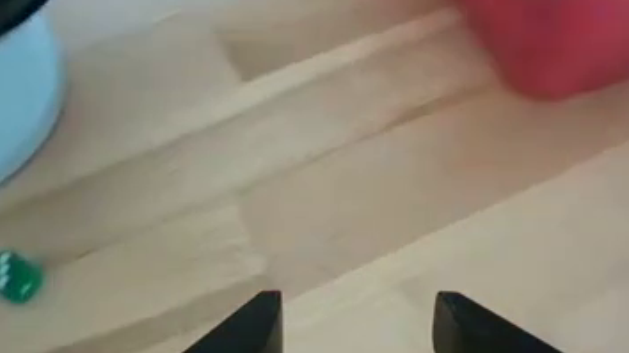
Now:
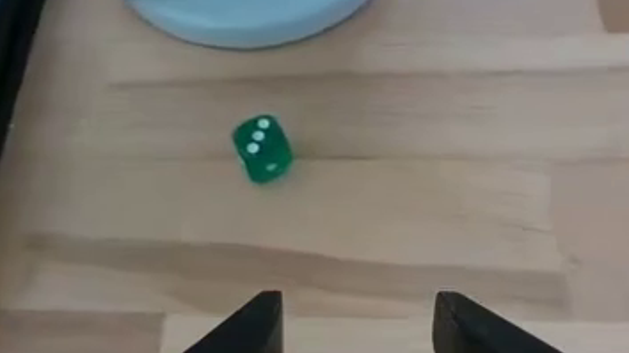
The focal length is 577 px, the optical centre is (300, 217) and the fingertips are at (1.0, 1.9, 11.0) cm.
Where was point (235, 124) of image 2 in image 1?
out of view
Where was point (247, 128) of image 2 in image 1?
out of view
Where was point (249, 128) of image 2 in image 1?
out of view
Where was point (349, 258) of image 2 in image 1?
[112, 330]
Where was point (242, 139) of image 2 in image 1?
out of view
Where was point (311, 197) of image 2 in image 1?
[67, 298]
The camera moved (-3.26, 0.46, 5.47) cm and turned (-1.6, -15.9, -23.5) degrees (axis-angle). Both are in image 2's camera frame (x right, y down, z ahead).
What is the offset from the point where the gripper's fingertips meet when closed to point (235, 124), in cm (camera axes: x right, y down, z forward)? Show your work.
Same point in image 1: out of view, so can't triangulate
Depth ≈ 18.2 cm
Right of the camera = (x - centre x) × depth / focal length = (235 - 300) × 18.2 / 577 = -2.1 cm
Down from the camera = (y - centre y) × depth / focal length = (124 - 217) × 18.2 / 577 = -2.9 cm
From the fingertips = (right, down, depth) - fingertips = (-2.1, -2.9, 18.2) - (1.0, 1.9, 11.0) = (-3.1, -4.8, 7.2) cm
Would the fingertips close on that exact spot? no
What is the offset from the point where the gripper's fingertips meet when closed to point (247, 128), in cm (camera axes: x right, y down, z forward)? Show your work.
Same point in image 1: out of view, so can't triangulate
Depth ≈ 16.9 cm
Right of the camera = (x - centre x) × depth / focal length = (247 - 300) × 16.9 / 577 = -1.6 cm
Down from the camera = (y - centre y) × depth / focal length = (128 - 217) × 16.9 / 577 = -2.6 cm
From the fingertips = (right, down, depth) - fingertips = (-1.6, -2.6, 16.9) - (1.0, 1.9, 11.0) = (-2.6, -4.5, 5.9) cm
Would the fingertips close on that exact spot? no
